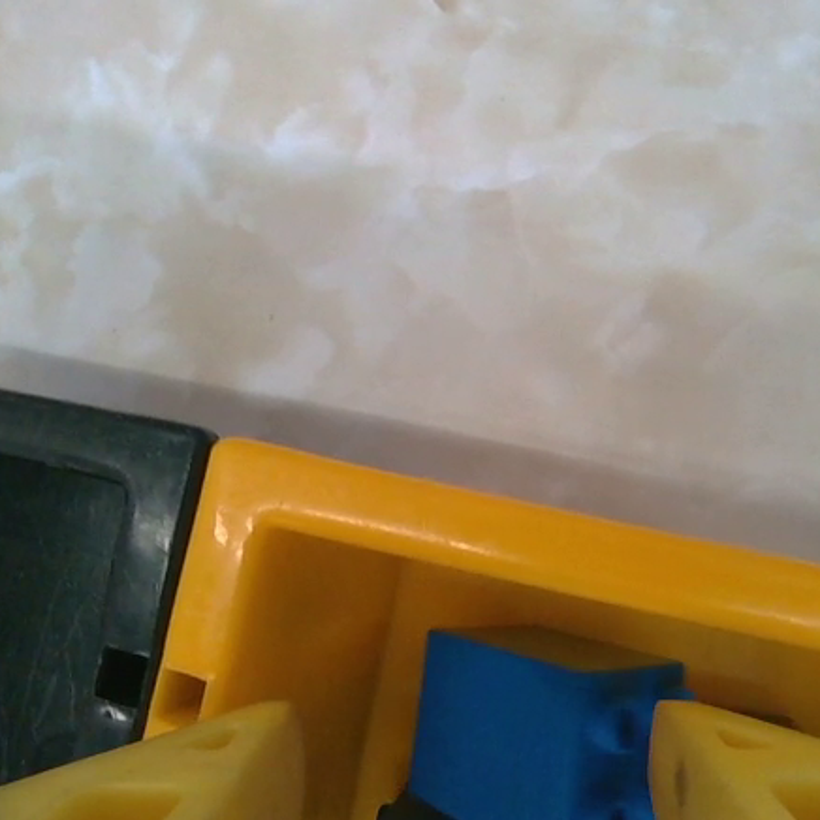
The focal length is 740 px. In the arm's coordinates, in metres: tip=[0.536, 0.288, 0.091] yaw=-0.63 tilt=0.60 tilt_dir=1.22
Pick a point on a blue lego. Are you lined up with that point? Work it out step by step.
Blue lego: at (533, 738)
Spot straight below the gripper: (511, 690)
Gap right in the picture ~ 0.003 m
Gap up in the picture ~ -0.008 m
Picture right, in the arm's axes = (cos(yaw), sin(yaw)) = (cos(-0.63), sin(-0.63)) = (0.808, -0.589)
Picture up, in the arm's axes = (-sin(yaw), cos(yaw)) = (0.589, 0.808)
Move = gap right * picture right + gap up * picture up = 0.003 * (0.808, -0.589) + (-0.008) * (0.589, 0.808) = (-0.002, -0.008) m
Goal = tip + move = (0.536, 0.288) + (-0.002, -0.008) = (0.534, 0.280) m
Distance to move = sqrt((-0.002)**2 + (-0.008)**2) = 0.008 m
Lined up (within 0.02 m)? 0.008 < 0.02, so yes
